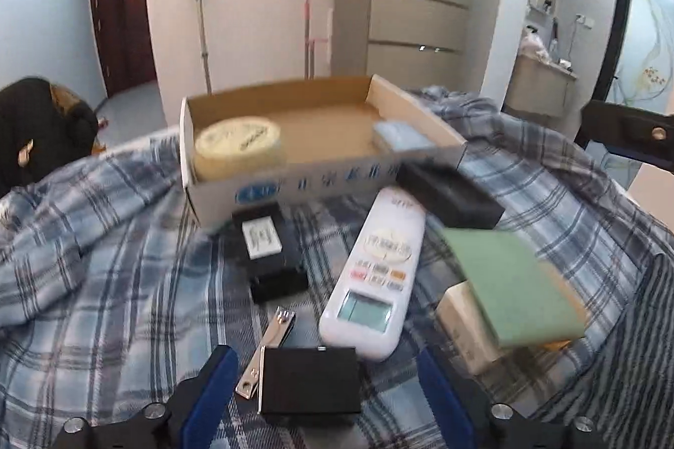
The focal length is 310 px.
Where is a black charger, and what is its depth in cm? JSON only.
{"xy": [268, 254], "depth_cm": 17.6}
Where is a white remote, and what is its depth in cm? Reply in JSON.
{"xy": [376, 276], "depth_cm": 16.8}
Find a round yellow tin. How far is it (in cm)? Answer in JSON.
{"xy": [238, 146], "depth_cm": 19.5}
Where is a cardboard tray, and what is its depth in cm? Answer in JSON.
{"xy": [328, 181], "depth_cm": 22.0}
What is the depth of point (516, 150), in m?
0.320
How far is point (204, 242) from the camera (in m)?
0.194
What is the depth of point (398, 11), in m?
0.902
